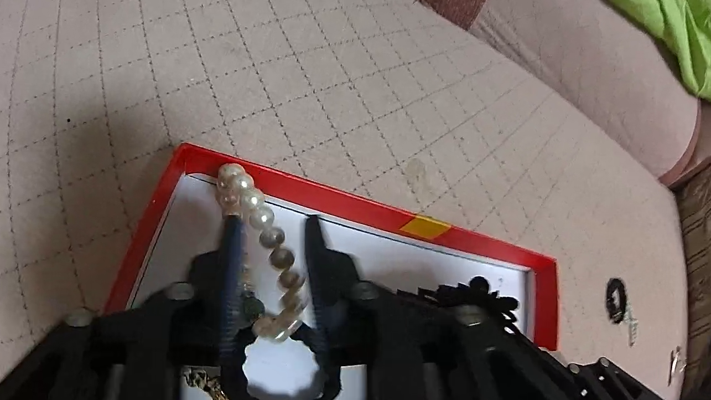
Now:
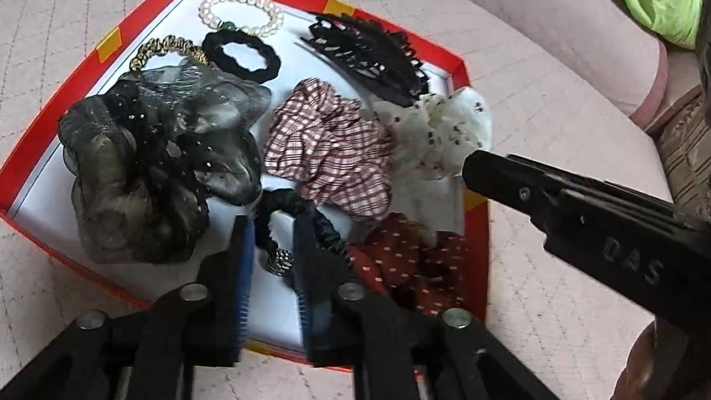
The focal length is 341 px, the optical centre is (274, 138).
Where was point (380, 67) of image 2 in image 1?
hidden
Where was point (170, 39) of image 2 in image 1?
hidden
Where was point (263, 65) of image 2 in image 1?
[315, 371]
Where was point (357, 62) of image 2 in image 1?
hidden
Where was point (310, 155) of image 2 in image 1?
out of view
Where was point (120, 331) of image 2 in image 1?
on the gripper
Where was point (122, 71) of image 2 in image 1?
out of view
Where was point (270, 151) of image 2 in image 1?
out of view
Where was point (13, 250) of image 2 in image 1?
out of view
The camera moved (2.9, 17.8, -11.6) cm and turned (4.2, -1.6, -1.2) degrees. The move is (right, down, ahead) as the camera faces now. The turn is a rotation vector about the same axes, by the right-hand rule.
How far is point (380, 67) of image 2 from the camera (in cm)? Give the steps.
In image 1: hidden, so can't triangulate
Depth by eye ≈ 22.5 cm
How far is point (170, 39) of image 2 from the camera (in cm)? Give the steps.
In image 1: hidden, so can't triangulate
Depth by eye ≈ 22.9 cm
